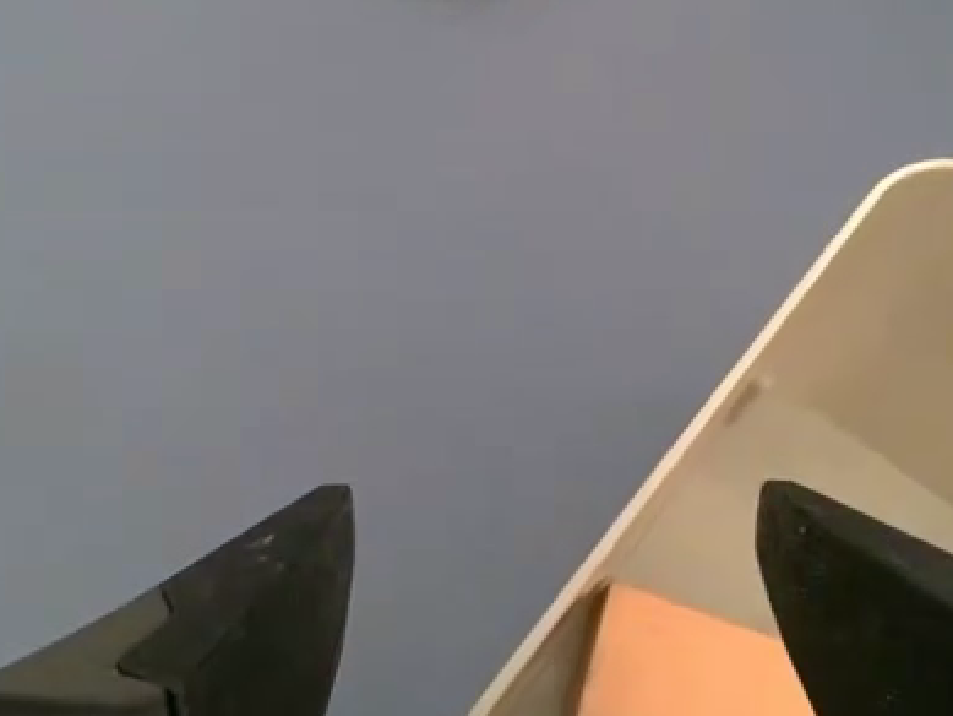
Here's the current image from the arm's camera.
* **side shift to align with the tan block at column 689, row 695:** right: 1 inch
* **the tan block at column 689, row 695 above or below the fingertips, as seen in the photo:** below
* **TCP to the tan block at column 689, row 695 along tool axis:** 1 inch
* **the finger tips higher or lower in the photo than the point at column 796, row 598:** higher
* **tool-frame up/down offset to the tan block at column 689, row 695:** down: 5.1 cm
